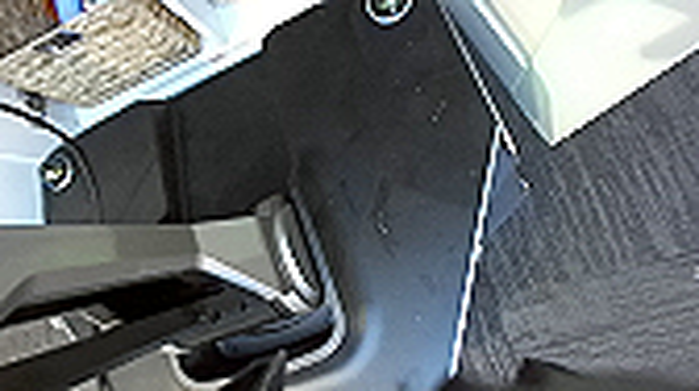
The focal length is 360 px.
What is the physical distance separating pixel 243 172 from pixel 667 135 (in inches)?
26.69

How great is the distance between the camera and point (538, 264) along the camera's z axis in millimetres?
630

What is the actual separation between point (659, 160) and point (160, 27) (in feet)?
2.820

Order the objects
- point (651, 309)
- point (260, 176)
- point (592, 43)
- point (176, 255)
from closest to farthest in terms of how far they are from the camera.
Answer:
point (176, 255) < point (592, 43) < point (260, 176) < point (651, 309)

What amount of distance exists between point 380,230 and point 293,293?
12.1 cm

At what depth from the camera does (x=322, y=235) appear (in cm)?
41.6

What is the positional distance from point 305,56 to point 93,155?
0.358 meters

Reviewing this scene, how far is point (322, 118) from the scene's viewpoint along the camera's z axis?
17.47 inches

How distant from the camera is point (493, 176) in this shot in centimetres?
37.7

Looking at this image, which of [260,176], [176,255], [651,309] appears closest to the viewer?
[176,255]

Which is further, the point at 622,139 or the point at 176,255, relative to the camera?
the point at 622,139

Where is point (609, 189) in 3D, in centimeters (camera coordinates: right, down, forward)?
(45.6, -1.6, 60.9)

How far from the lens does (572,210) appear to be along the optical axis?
0.623 m

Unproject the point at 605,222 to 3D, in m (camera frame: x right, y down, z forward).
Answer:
(0.448, 0.040, 0.608)

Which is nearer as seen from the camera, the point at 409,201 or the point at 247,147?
the point at 409,201

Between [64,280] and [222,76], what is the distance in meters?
0.453

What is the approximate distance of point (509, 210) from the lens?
1.450ft

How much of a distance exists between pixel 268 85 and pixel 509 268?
0.510 metres

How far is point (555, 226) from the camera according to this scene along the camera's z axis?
628 millimetres

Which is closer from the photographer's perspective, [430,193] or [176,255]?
[176,255]

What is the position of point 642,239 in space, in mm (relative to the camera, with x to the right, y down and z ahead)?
(497, 66, 590)

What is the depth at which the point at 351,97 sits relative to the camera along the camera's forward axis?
1.433ft

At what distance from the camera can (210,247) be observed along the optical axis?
269 millimetres
